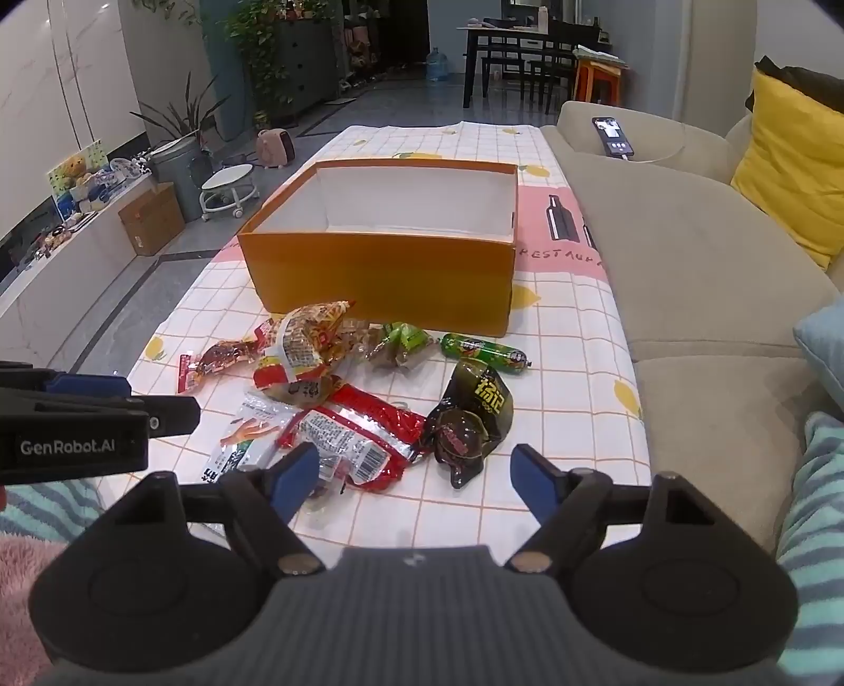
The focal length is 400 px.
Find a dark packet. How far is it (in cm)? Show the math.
Location: (473, 415)
Endpoints: (445, 464), (497, 372)
Size in pixels = sqrt((497 - 445)^2 + (464 - 372)^2) = 106 px
True size ≈ 8.4 cm
Distance = focal length * true size / size in pixels = 400 * 8.4 / 106 = 31.7 cm
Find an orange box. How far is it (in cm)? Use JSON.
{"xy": [414, 241], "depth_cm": 34.7}
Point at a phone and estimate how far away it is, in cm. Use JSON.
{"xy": [613, 139], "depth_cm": 84.4}
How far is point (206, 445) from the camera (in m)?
0.338
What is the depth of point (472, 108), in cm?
280.2
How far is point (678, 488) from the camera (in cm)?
7.0
